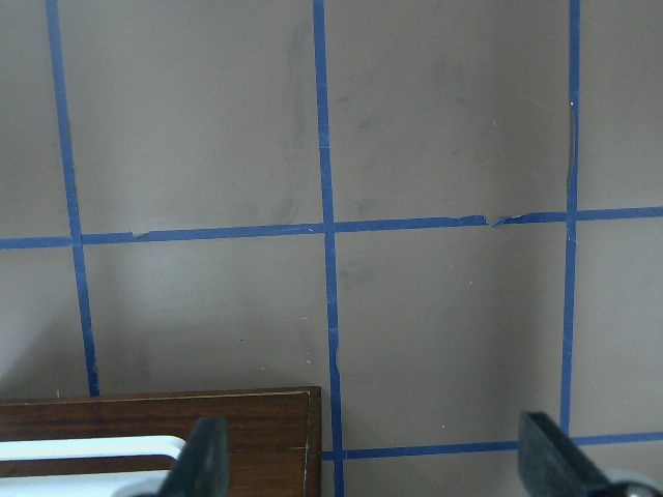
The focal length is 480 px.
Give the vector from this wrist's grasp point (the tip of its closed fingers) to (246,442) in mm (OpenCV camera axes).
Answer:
(-82, 97, 227)

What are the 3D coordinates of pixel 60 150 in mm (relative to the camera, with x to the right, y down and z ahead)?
(-255, -94, 449)

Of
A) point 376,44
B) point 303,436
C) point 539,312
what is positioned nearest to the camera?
point 303,436

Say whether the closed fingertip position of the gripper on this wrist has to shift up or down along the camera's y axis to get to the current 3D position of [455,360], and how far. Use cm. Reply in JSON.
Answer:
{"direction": "down", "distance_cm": 5.6}

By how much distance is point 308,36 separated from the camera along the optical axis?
0.438 m

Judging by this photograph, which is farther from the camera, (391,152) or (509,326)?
(509,326)

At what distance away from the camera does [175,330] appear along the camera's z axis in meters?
0.480

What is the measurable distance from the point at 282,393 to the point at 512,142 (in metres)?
0.331

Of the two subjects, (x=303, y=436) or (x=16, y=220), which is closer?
(x=303, y=436)

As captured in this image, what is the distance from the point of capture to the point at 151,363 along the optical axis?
485 mm

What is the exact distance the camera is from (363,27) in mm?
438

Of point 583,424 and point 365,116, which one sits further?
point 583,424

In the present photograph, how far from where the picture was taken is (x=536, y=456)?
13.2cm

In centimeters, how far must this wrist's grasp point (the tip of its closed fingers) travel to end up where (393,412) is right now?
36.2

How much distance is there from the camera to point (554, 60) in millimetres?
447

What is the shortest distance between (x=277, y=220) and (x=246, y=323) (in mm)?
109

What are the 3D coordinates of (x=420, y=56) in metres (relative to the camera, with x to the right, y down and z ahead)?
(0.081, -0.179, 0.444)

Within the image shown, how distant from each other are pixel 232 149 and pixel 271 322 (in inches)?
6.81

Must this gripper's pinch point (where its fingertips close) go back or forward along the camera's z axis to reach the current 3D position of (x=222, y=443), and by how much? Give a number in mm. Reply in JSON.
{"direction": "back", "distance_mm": 21}

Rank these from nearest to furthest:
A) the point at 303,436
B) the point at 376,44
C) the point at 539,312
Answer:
the point at 303,436, the point at 376,44, the point at 539,312

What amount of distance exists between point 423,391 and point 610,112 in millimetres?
330

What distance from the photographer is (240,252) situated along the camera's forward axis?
469 mm

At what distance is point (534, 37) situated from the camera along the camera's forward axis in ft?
1.455

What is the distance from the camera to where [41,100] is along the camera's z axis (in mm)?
441

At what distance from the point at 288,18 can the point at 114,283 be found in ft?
0.986

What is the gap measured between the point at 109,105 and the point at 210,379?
0.924 feet

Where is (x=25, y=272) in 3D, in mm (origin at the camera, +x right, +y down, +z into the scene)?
(-299, 22, 466)
